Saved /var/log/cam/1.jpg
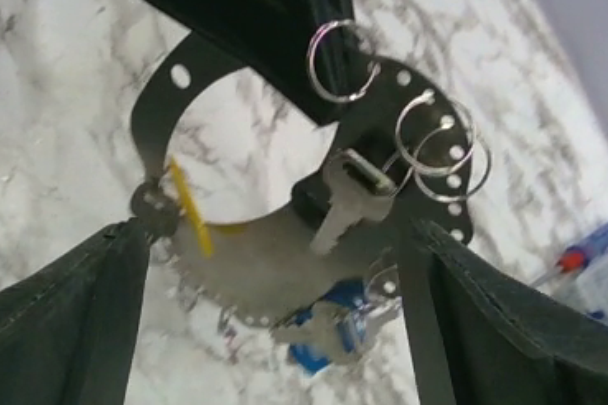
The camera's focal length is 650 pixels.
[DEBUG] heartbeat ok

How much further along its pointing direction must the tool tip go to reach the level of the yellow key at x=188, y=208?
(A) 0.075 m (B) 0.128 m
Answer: A
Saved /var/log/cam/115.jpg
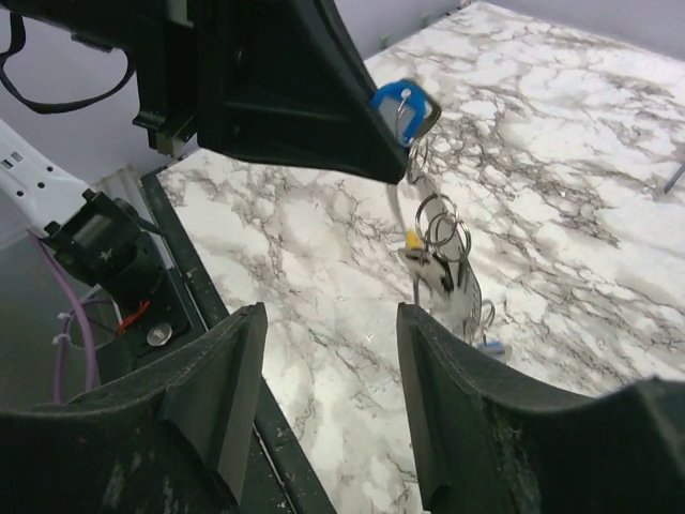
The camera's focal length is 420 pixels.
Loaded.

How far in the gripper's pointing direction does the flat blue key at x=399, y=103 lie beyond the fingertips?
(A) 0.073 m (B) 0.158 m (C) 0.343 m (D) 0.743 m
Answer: A
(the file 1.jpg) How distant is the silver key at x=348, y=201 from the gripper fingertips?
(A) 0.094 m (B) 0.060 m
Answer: B
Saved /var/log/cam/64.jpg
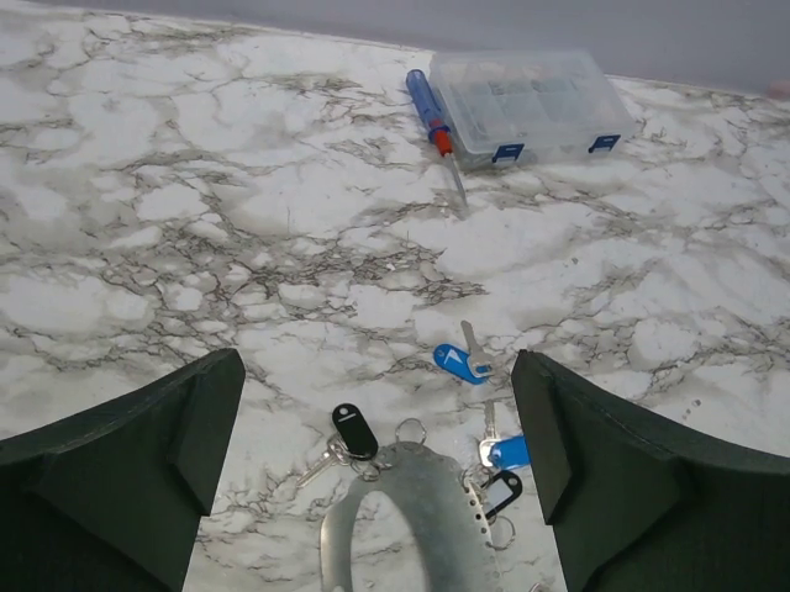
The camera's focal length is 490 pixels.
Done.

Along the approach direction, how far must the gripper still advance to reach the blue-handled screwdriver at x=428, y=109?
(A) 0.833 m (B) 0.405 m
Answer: B
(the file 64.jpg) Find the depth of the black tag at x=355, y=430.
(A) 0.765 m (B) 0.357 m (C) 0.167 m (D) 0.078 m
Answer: B
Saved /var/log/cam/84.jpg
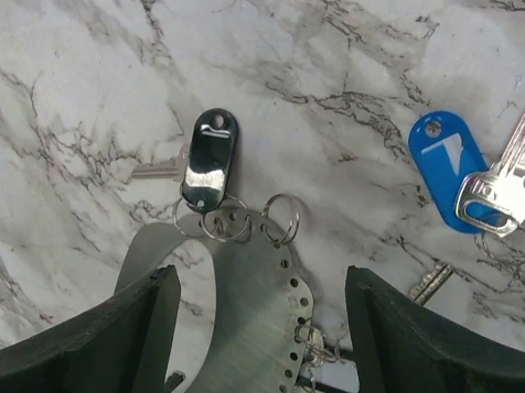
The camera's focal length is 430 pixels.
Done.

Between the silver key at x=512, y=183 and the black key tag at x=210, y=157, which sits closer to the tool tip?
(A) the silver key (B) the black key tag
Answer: B
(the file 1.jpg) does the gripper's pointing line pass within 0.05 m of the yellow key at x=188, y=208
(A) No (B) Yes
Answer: A
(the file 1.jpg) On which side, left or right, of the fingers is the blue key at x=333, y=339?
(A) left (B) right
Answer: B
